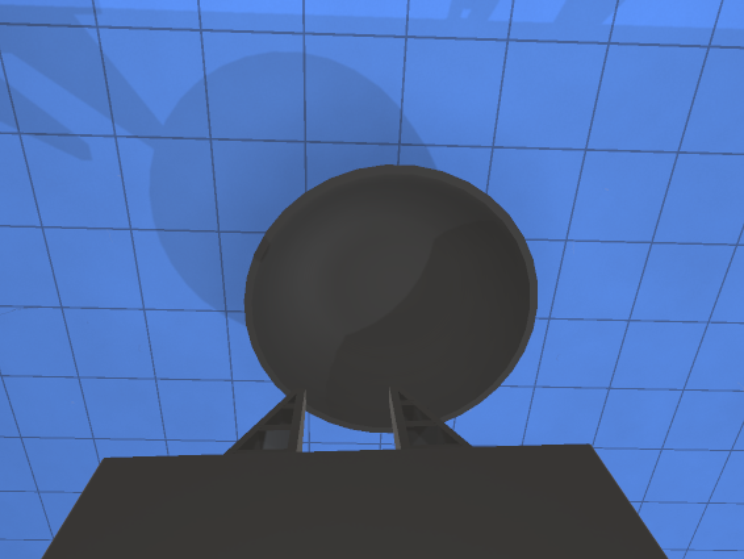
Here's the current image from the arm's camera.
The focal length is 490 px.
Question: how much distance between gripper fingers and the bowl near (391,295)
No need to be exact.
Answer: The distance from the fingertips to the bowl near (391,295) is 3 inches.

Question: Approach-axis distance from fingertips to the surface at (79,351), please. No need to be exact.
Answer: The fingertips would draw level with the surface at (79,351) after a forward move of 3 inches.

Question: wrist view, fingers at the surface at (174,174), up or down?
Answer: To be aimed dead at the surface at (174,174), I should move in my camera view up.

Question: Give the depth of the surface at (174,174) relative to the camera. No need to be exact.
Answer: The z-distance from the camera to the surface at (174,174) is 8 inches.

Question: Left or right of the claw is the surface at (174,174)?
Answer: Aligning the TCP with the surface at (174,174) requires a shift to the left.

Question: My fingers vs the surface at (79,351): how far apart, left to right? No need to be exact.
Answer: Compared with the fingertips, the surface at (79,351) sits off to the side by 5 inches left.

